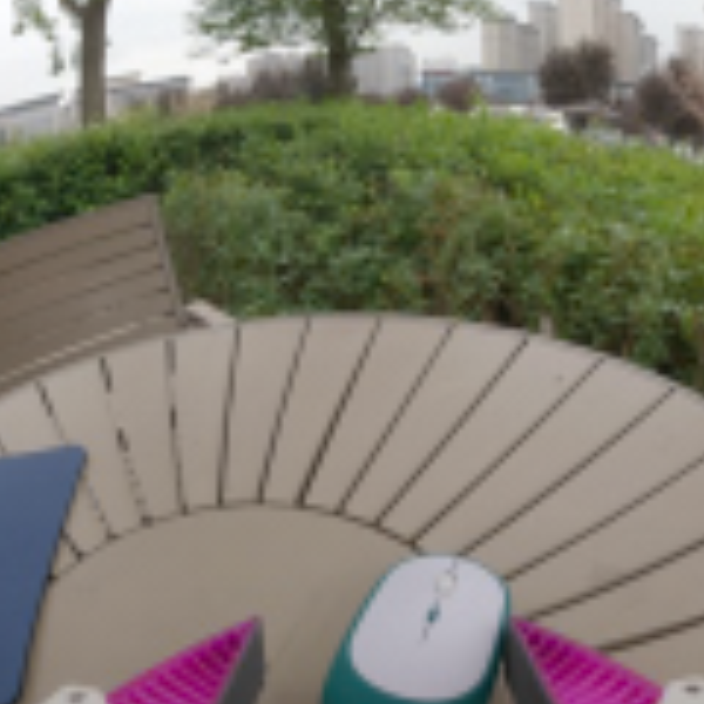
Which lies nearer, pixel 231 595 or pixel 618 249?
pixel 231 595

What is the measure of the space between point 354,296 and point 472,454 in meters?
1.828

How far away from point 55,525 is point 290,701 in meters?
0.178

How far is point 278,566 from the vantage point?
0.232m

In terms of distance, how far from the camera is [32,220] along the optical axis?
2.624m

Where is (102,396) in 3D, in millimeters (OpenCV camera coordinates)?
(-212, 30, 399)

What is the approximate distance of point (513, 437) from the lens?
315mm

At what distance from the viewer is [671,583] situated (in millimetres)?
197

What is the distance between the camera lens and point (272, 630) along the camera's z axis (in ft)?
0.648

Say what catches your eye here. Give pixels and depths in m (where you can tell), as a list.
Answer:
- green hedge (554, 202)
- round wooden slatted table (437, 437): 0.320 m
- wooden chair (55, 284): 0.822 m

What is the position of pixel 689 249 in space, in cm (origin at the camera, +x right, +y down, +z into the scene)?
(90.8, -32.1, 117.0)

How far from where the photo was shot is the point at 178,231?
2620 mm

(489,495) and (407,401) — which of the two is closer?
(489,495)

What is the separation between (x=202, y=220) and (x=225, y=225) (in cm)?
18.3

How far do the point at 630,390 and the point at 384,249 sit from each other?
170.9 centimetres

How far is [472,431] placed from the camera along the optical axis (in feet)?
1.064

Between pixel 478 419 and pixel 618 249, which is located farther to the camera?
pixel 618 249

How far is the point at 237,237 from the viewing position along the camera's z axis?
236.7 centimetres
